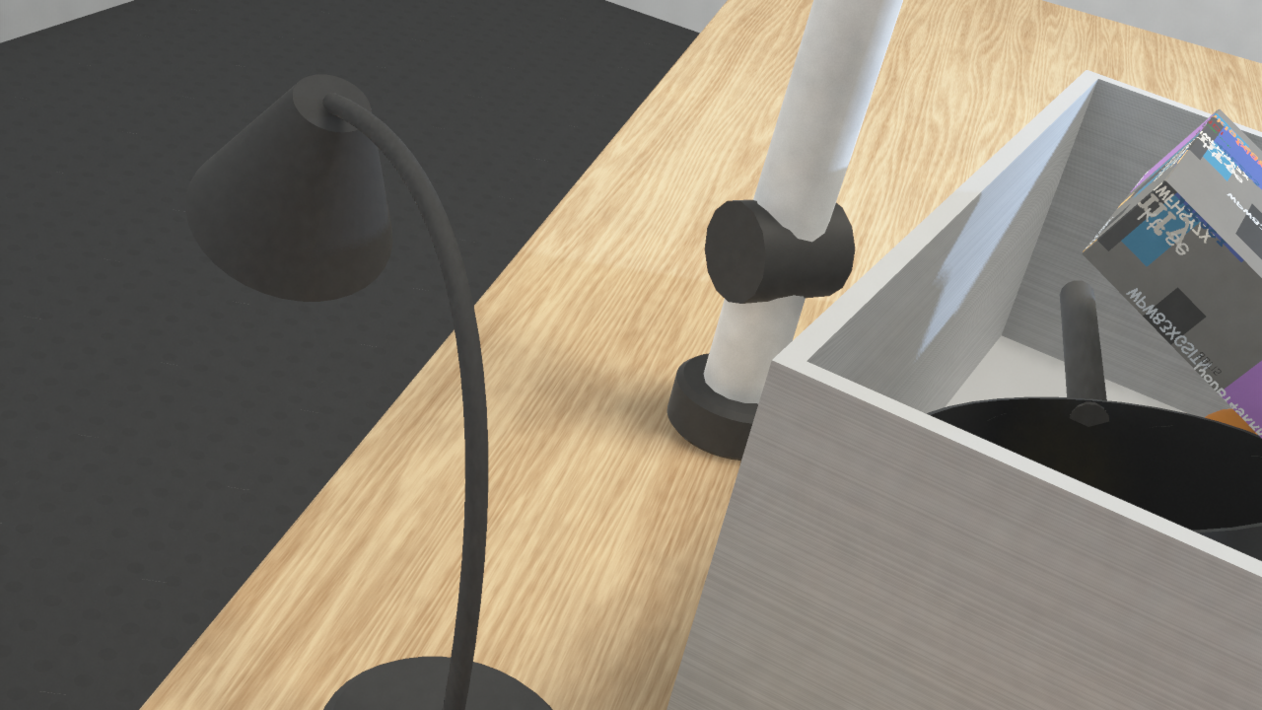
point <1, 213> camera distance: 2.78 m
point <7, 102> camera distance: 3.15 m
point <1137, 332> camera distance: 1.24 m
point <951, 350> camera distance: 1.09 m
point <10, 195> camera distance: 2.84 m
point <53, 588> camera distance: 2.01 m
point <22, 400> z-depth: 2.33 m
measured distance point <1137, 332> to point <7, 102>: 2.53 m
